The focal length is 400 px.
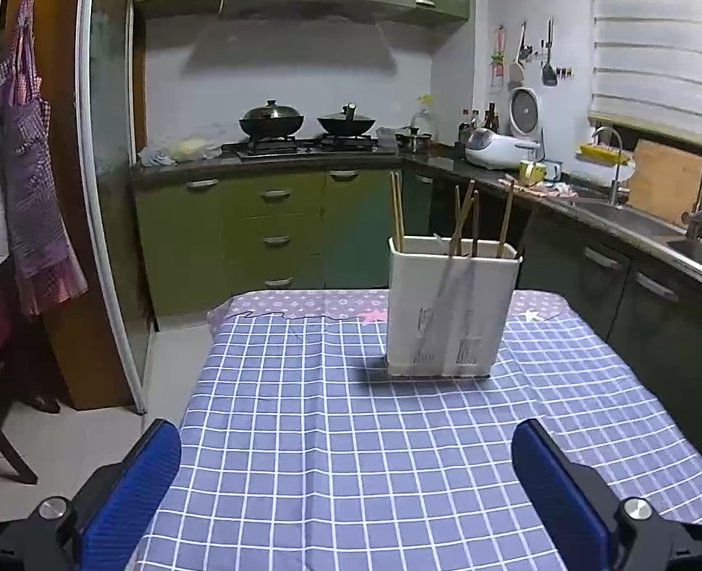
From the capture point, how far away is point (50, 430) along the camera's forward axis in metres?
1.177

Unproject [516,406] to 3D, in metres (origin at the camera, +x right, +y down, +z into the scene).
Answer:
(0.194, 0.139, 0.427)

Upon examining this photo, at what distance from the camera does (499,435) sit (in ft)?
1.270

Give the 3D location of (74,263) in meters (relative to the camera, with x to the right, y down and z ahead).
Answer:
(-0.889, -0.085, 1.082)

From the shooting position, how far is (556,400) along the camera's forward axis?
438 mm

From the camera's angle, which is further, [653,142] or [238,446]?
[653,142]

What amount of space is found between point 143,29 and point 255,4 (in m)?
0.621

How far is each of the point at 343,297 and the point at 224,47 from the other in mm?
1932

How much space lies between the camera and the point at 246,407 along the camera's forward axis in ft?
1.385

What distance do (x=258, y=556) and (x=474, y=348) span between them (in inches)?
13.00

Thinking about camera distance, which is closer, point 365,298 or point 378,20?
point 365,298

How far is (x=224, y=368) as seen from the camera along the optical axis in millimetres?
486

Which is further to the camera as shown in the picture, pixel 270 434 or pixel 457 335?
pixel 457 335

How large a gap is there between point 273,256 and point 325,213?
1.063ft

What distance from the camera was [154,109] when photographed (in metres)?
1.882

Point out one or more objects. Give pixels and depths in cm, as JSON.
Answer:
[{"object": "blue checked cloth", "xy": [349, 505], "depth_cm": 31.1}, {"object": "white rectangular utensil holder", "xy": [450, 309], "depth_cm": 43.8}, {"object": "apron", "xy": [32, 163], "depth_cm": 84.2}]

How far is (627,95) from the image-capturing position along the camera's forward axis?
4.159ft

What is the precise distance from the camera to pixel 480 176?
1.499 m
